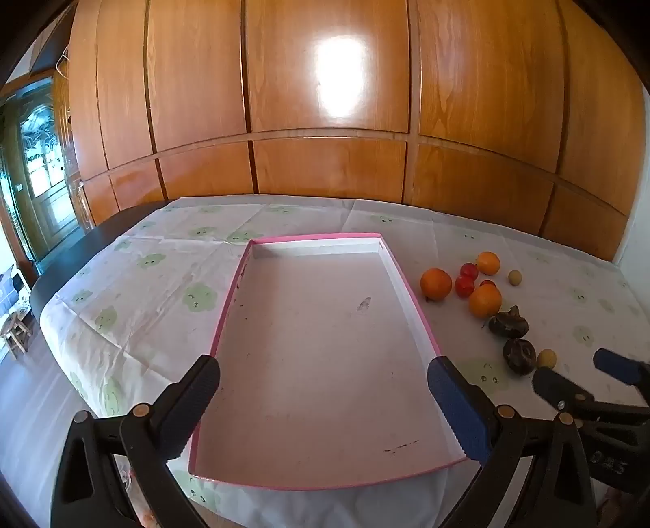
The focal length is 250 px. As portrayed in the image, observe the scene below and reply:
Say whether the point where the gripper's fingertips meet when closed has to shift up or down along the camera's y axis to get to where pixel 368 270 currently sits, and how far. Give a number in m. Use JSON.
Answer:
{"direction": "up", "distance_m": 0.051}

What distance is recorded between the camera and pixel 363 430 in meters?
0.164

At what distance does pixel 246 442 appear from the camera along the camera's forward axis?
0.155 meters

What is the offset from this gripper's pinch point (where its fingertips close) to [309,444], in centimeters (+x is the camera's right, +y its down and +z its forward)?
(-1.0, 8.4, 2.5)

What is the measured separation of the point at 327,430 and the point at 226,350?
0.120m

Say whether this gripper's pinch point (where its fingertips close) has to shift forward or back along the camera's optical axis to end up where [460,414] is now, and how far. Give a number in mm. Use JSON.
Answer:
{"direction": "back", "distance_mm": 62}

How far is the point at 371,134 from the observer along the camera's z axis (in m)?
0.462

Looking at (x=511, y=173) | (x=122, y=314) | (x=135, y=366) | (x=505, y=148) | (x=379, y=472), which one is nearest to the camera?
(x=379, y=472)

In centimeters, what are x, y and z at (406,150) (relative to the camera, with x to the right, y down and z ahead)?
(18.0, -28.7, 46.4)

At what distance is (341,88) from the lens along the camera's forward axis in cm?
40.6

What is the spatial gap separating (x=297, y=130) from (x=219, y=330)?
48.3cm

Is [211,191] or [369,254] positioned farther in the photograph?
[211,191]

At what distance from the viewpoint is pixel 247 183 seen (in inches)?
23.73

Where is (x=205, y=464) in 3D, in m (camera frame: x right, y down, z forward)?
(-0.088, 0.135, 0.135)

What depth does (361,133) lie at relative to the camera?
1.525 feet

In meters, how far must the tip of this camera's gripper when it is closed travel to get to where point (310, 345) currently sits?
0.103

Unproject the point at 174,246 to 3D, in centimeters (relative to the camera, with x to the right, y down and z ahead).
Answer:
(-28.1, -7.0, 40.7)

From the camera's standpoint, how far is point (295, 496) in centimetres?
12.5

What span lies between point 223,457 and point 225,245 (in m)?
0.327

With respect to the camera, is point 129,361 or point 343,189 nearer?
point 129,361

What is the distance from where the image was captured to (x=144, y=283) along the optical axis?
12.68 inches

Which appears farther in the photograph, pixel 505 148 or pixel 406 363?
pixel 505 148

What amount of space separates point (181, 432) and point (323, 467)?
0.402ft

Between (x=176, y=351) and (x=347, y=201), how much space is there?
44.4cm

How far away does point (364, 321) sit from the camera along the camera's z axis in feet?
0.827

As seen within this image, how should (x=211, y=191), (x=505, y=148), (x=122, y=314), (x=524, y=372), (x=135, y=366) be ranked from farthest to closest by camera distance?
(x=211, y=191) > (x=505, y=148) > (x=122, y=314) > (x=135, y=366) > (x=524, y=372)

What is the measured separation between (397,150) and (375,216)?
16.7 centimetres
